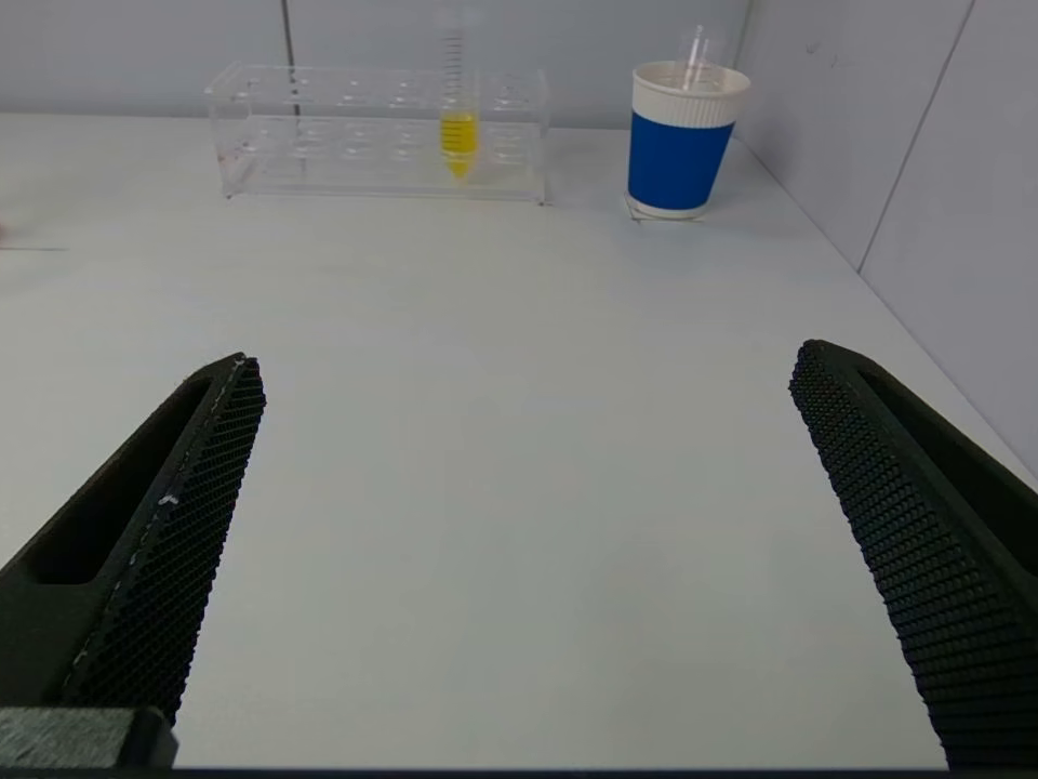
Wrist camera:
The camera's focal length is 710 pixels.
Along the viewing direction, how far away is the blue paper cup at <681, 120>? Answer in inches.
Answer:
17.8 inches
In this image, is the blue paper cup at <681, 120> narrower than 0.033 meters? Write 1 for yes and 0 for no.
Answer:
0
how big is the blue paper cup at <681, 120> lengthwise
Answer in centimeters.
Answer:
8.9 centimeters
